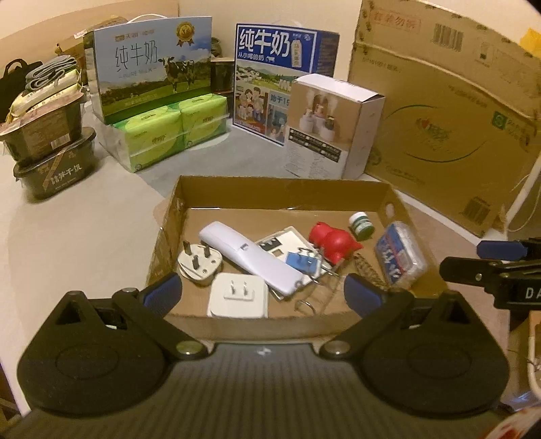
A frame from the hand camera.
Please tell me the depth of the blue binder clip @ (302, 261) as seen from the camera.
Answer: 306 mm.
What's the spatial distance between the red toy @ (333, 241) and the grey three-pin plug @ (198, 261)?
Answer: 170 mm.
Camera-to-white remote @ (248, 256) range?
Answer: 301 mm.
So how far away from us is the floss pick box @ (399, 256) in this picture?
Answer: 293 mm.
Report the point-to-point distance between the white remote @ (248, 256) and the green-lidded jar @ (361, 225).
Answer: 174 mm.
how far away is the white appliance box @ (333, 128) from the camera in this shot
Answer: 381 mm.
